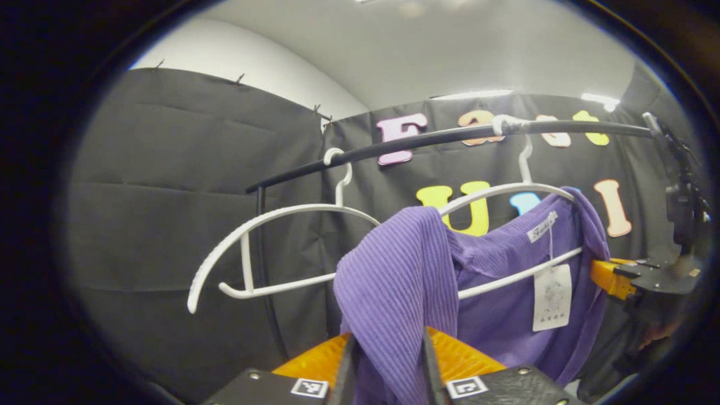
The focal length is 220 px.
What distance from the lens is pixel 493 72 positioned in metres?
1.849

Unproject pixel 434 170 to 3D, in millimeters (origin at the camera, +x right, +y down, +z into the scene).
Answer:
(334, -169, 933)

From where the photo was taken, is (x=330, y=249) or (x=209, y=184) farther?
(x=330, y=249)

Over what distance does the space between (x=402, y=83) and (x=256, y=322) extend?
123.86 inches

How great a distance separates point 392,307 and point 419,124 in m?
1.158

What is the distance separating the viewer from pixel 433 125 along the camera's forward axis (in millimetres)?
1043

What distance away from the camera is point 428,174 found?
37.07 inches

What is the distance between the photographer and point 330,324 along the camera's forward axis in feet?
2.956

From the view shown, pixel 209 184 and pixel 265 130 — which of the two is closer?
pixel 209 184

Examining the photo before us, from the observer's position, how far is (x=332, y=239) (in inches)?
40.70

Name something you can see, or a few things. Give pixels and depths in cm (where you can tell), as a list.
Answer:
- purple ribbed garment (524, 278)
- white paper tag (552, 298)
- empty white hanger (247, 255)
- black rail (423, 140): 24.5 cm

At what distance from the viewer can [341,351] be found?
0.088 metres

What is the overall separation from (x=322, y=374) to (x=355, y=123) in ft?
4.587

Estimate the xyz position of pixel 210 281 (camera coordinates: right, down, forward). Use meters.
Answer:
(-0.554, 0.303, 0.595)

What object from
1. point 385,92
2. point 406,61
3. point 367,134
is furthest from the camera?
point 385,92

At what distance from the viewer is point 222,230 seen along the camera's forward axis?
0.709m

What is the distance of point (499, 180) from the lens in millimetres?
786

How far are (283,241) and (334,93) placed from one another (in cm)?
205.8
